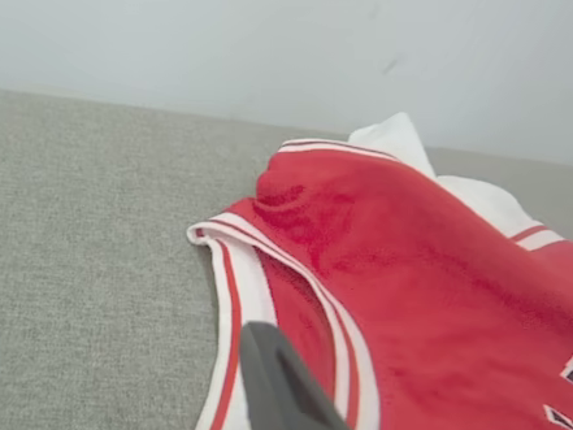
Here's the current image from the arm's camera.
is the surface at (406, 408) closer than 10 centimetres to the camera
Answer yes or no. no
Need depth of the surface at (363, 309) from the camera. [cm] 26.3 centimetres
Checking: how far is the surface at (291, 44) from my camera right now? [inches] 21.9 inches
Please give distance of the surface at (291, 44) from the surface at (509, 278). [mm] 330 millimetres
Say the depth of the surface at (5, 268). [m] 0.223 metres
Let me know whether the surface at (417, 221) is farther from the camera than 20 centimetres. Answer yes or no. yes
